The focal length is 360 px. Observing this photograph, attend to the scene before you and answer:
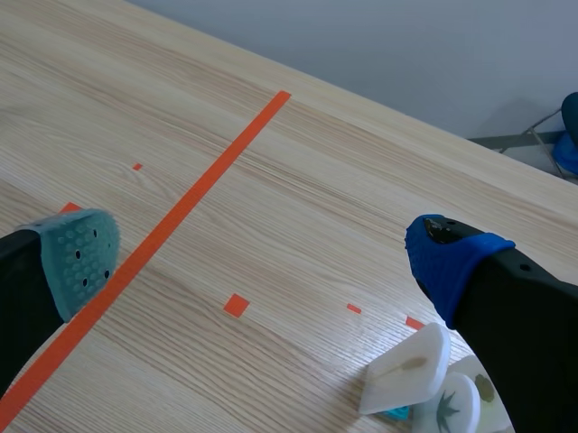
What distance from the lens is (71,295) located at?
9.1 cm

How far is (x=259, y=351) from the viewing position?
33.3 centimetres

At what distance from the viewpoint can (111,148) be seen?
0.445 metres

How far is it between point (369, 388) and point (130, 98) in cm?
47.7

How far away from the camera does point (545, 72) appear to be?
125.8cm

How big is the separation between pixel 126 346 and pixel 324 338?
18.5 centimetres

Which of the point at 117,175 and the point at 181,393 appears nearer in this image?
the point at 181,393

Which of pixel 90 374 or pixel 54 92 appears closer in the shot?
pixel 90 374

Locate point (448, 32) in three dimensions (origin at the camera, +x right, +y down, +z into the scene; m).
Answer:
(0.473, -0.561, 1.073)

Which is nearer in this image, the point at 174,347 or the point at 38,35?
the point at 174,347

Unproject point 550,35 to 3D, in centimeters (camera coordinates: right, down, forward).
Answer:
(82.8, -58.2, 112.7)

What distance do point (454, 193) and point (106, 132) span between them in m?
0.470

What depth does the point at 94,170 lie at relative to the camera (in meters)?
0.422

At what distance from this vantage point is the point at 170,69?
0.545 meters

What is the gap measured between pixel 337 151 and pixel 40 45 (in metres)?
0.487

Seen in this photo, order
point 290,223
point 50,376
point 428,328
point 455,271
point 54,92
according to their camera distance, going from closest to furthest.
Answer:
point 455,271 < point 428,328 < point 50,376 < point 290,223 < point 54,92

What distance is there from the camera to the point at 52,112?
0.466m

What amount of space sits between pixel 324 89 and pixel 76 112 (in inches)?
14.17

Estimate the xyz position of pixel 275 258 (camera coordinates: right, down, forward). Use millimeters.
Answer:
(-21, 48, 389)

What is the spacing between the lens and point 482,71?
3.997 feet

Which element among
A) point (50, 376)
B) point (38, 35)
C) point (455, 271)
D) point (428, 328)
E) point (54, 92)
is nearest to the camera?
point (455, 271)

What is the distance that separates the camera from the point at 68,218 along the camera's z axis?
0.300 ft

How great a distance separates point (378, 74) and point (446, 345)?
111.9 centimetres
